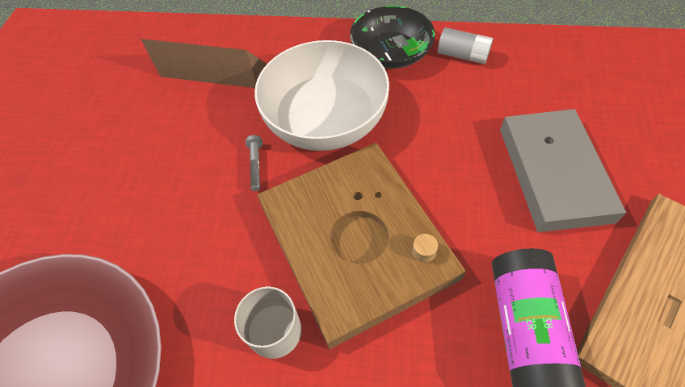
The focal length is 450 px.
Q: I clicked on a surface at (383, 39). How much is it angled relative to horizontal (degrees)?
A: 0
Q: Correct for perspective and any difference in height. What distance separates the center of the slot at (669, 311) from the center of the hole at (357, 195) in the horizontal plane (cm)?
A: 23.7
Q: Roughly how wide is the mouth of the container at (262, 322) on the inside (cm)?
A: 3.9
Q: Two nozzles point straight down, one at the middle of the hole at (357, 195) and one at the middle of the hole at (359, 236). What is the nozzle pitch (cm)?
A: 3.7
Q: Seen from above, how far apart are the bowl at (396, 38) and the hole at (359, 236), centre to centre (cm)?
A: 23.1
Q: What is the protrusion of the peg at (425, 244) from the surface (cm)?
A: 1.2
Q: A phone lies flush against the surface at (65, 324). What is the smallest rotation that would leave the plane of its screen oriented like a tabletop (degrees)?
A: 0
